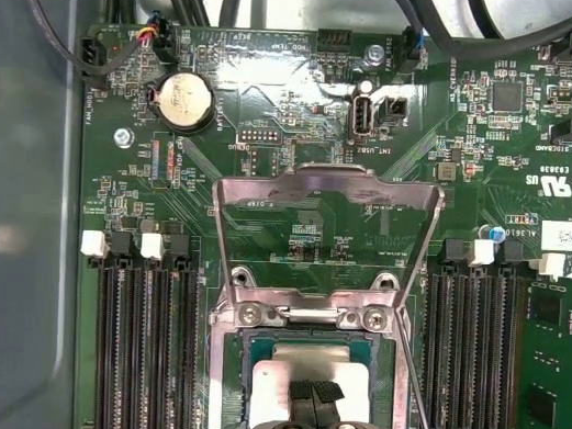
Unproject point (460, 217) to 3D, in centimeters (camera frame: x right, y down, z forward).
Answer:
(6.7, 0.1, 16.7)

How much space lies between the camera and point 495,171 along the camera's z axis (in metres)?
0.168

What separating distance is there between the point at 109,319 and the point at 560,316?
159mm

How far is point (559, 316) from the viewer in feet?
0.466

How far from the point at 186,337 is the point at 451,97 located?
0.450 ft

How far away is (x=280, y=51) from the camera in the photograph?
16.9 centimetres

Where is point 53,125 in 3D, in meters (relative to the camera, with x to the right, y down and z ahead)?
(-0.082, -0.031, 0.153)

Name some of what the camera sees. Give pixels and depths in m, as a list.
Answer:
- cpu cover [321, 183]: 0.114 m

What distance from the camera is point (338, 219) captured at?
167 mm

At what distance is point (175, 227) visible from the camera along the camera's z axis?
16.6cm

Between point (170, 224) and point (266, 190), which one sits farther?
point (170, 224)

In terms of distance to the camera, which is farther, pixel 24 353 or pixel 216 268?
pixel 216 268

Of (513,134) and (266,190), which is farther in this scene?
(513,134)

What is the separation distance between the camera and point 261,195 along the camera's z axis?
0.389ft

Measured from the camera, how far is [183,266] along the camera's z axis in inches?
6.09

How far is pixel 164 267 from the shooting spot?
16.1 centimetres

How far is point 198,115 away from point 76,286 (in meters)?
0.079

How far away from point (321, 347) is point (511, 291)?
74 millimetres
